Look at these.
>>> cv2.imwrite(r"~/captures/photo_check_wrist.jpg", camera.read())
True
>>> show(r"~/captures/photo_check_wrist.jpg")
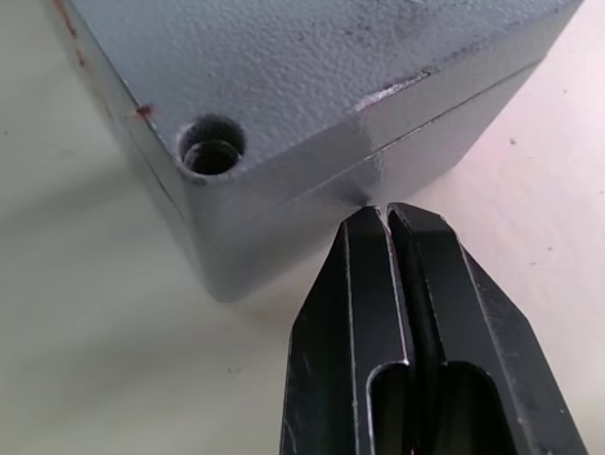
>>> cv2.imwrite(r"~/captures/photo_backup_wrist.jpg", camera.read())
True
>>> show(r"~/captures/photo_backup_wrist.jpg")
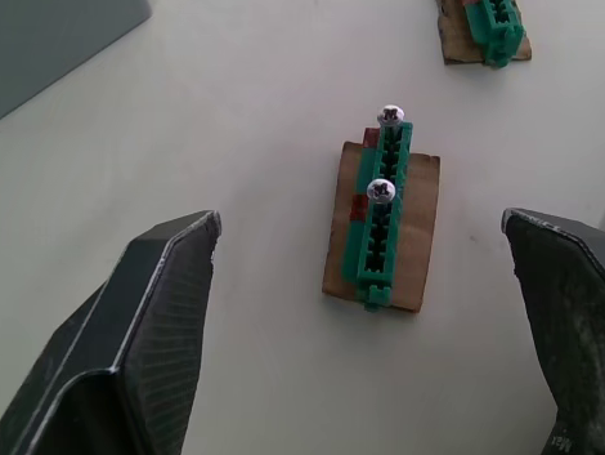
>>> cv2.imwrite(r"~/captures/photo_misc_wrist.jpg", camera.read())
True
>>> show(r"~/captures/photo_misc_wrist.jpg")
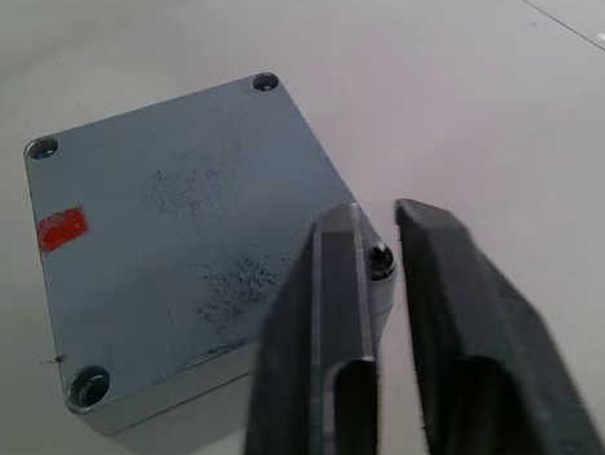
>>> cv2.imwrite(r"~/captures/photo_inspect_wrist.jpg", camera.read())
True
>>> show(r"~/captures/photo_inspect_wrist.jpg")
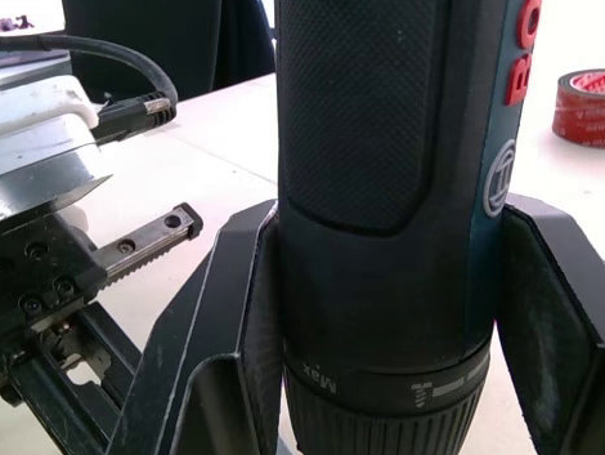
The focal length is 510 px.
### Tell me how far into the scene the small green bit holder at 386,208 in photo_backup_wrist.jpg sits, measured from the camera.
119mm

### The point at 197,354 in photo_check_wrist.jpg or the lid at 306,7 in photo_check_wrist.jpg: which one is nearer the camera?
the lid at 306,7 in photo_check_wrist.jpg

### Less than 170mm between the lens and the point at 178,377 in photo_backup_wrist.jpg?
yes

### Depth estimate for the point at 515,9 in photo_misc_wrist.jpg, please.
263mm

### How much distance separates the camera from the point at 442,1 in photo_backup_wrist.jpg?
162mm

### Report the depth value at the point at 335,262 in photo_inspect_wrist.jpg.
73mm

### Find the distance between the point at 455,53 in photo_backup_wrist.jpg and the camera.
154mm

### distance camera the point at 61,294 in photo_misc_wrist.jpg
110mm

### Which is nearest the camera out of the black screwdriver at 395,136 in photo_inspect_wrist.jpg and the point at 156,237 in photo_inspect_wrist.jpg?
the black screwdriver at 395,136 in photo_inspect_wrist.jpg

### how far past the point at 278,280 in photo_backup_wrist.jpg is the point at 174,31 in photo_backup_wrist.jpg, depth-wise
37mm

